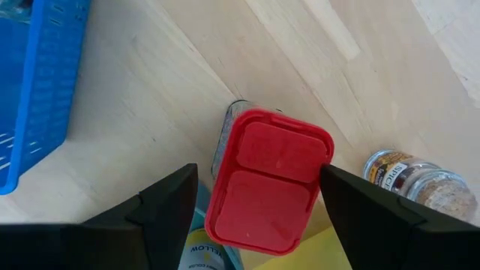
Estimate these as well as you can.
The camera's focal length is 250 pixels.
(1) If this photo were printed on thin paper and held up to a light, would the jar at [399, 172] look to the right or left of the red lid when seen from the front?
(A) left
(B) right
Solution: (B) right
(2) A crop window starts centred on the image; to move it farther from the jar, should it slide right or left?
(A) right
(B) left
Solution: (B) left
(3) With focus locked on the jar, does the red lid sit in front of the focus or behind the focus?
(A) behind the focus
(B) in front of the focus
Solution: (B) in front of the focus
